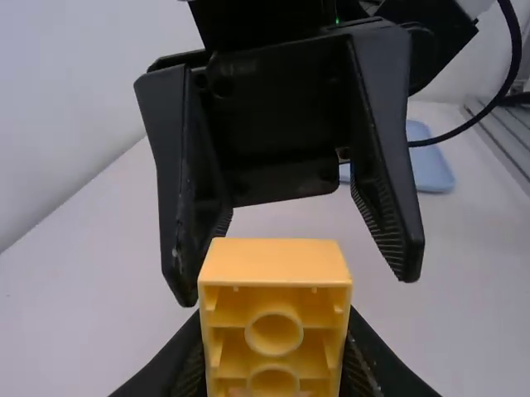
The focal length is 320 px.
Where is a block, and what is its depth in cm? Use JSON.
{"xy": [276, 286], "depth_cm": 6.7}
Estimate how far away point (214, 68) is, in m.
0.119
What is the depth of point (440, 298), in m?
0.328
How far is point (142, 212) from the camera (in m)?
0.444
